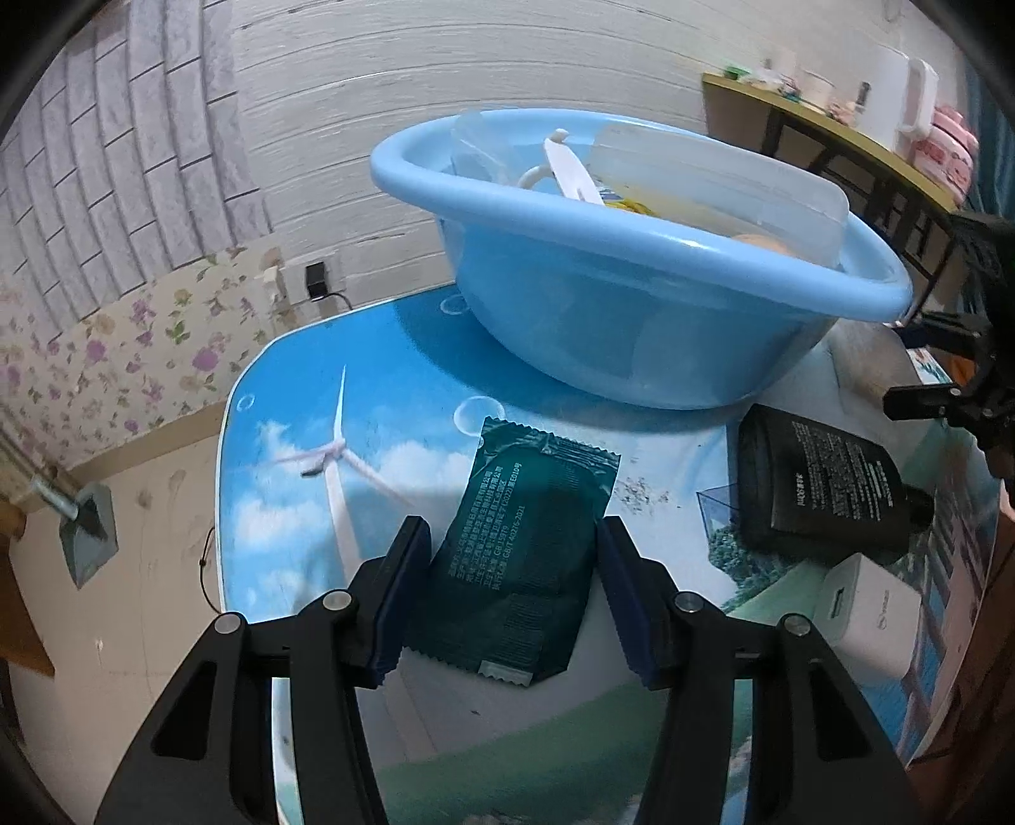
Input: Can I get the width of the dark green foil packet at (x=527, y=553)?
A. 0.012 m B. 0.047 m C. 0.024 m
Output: B. 0.047 m
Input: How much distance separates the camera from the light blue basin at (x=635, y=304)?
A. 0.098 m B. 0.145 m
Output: A. 0.098 m
